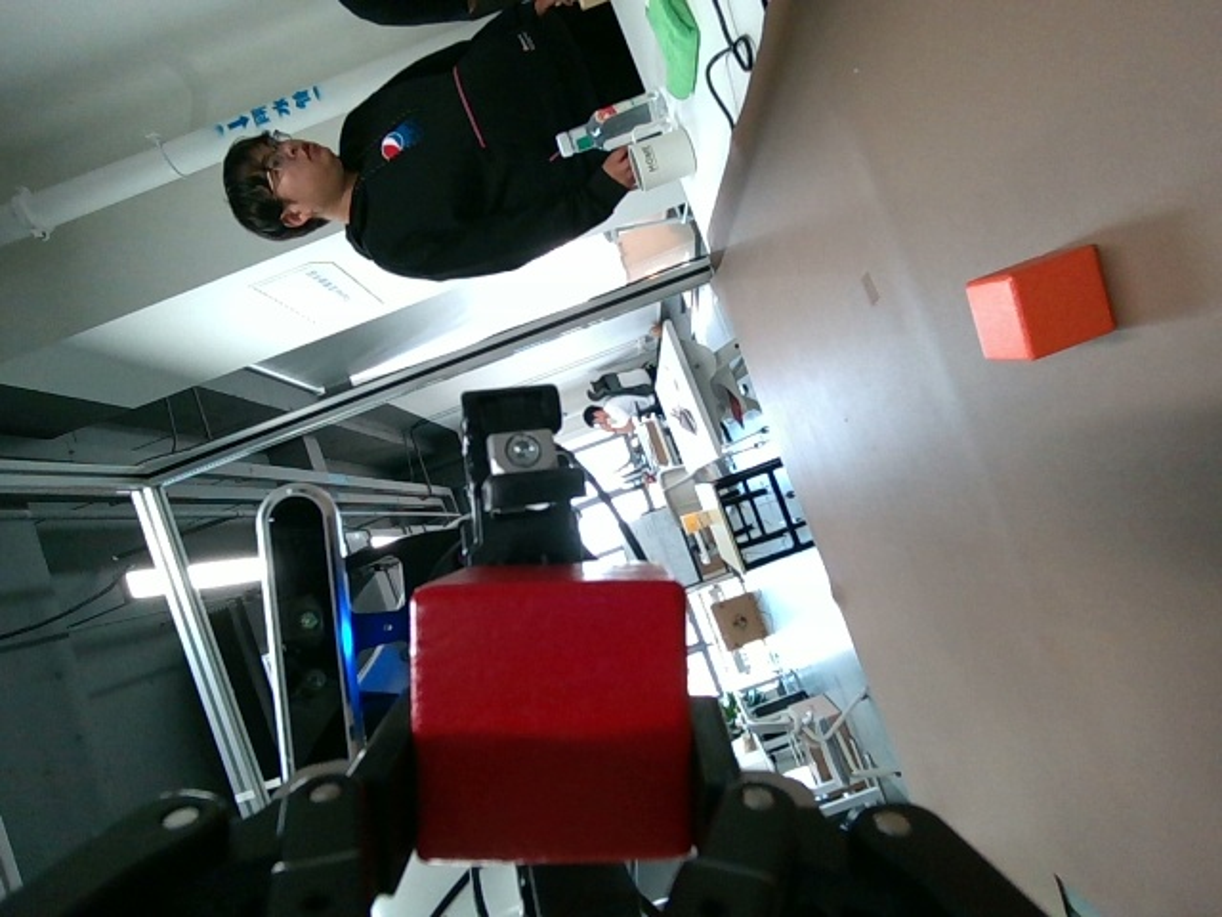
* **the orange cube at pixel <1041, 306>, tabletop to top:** 2.0 in
